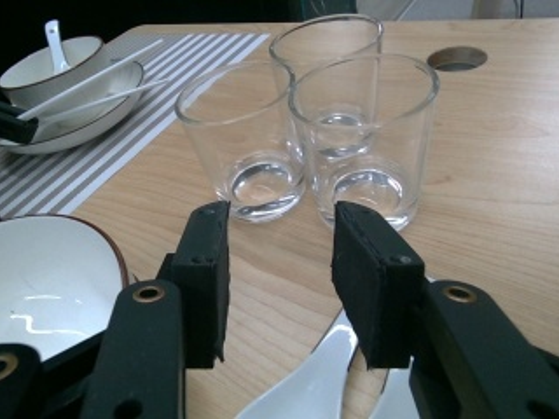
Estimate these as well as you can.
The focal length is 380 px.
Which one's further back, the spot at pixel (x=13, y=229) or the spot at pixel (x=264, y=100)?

The spot at pixel (x=264, y=100)

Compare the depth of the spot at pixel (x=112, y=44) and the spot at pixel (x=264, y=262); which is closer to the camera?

The spot at pixel (x=264, y=262)

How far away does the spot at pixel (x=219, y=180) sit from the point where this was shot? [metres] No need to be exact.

0.24 m

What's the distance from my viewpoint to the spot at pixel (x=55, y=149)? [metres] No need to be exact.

0.36 m

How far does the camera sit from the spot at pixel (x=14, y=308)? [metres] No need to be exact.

0.17 m

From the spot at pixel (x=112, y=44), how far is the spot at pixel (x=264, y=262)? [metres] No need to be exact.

0.56 m

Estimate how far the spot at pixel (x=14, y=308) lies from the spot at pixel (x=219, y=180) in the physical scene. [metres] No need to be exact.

0.13 m

